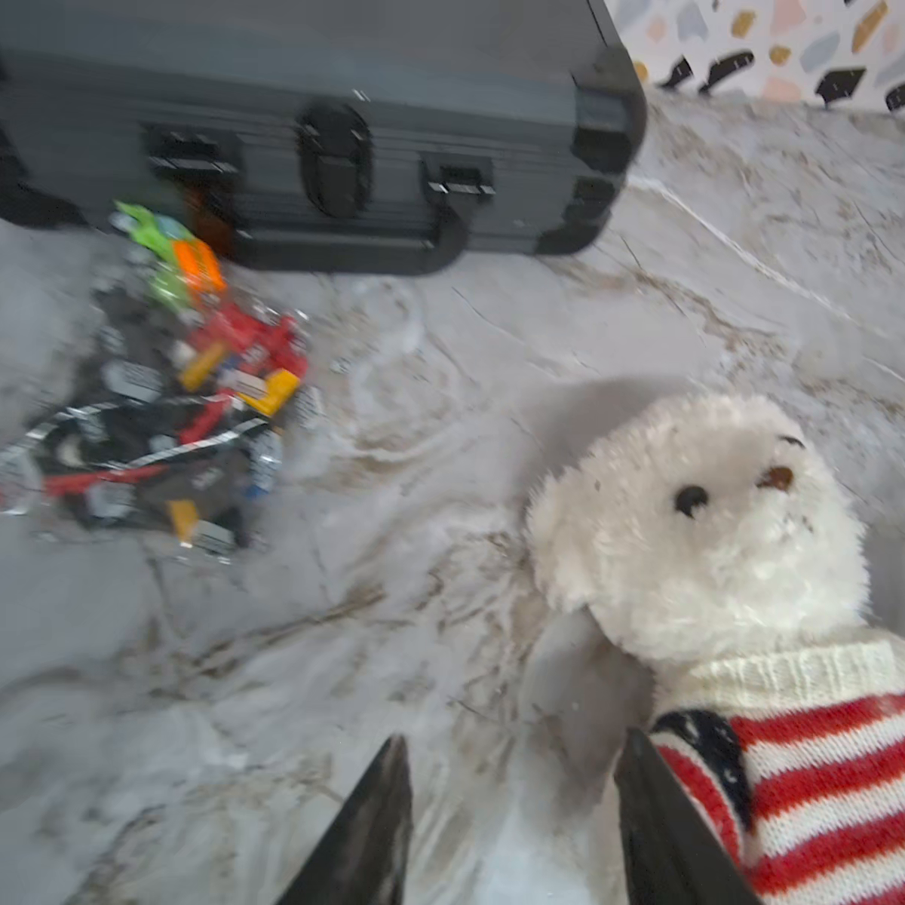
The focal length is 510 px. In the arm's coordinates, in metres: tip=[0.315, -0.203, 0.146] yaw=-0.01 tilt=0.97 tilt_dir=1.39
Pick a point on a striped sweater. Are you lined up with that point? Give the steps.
Striped sweater: pixel (848, 771)
Going straight down, the gripper lands at: (430, 767)
Offset right in the picture ≈ 0.123 m
Offset up in the picture ≈ -0.003 m
Picture right, in the arm's axes = (cos(yaw), sin(yaw)) = (cos(-0.01), sin(-0.01)) = (1.000, -0.010)
Picture up, in the arm's axes = (-sin(yaw), cos(yaw)) = (0.010, 1.000)
Move = offset right * picture right + offset up * picture up = 0.123 * (1.000, -0.010) + (-0.003) * (0.010, 1.000) = (0.123, -0.004) m
New position = tip + move = (0.315, -0.203) + (0.123, -0.004) = (0.438, -0.207) m
Distance to move = sqrt(0.123^2 + (-0.004)^2) = 0.123 m
Lined up (within 0.02 m)? 0.123 >= 0.02, so no
